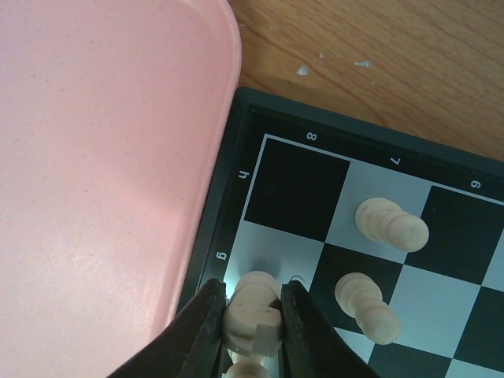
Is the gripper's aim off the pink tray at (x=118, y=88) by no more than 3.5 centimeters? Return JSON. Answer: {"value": false}
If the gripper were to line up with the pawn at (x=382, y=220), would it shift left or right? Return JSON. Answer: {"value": "right"}
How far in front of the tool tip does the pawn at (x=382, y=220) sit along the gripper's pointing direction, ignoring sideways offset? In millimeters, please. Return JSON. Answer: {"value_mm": 13}
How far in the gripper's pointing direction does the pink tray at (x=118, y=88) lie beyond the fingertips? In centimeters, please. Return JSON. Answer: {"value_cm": 5.6}
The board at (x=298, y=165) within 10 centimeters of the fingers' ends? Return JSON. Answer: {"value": true}
